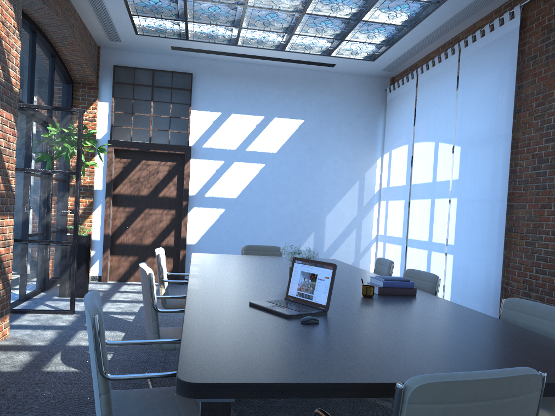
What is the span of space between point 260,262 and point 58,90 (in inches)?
186

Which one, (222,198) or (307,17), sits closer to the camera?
(307,17)

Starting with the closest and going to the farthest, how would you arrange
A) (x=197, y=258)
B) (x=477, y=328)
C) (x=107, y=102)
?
(x=477, y=328)
(x=197, y=258)
(x=107, y=102)

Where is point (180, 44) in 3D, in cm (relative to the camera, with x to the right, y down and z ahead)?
(-157, -265, 799)

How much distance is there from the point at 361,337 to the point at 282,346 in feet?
1.39

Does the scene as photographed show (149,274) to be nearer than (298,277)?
No

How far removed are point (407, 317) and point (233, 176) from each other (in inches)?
249

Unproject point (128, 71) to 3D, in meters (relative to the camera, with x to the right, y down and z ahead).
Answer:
(-2.55, -2.33, 8.40)

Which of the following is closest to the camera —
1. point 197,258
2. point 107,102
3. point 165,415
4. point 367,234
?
point 165,415

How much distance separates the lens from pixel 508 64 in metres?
5.54

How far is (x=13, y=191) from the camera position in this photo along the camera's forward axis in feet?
15.5

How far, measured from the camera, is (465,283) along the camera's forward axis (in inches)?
239

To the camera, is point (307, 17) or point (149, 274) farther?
point (307, 17)

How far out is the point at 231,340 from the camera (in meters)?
2.02

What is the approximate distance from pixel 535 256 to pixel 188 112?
5.94 meters

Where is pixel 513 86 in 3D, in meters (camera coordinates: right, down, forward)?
(2.60, -1.34, 5.42)

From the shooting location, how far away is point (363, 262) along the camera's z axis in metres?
9.14

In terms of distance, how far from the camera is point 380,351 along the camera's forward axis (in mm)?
1981

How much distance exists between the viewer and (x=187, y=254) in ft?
28.2

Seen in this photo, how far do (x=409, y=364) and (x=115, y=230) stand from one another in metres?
7.43

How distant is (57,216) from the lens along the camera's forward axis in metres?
5.78

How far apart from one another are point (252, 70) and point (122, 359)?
6.03 meters

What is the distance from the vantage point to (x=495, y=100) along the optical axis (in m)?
5.73
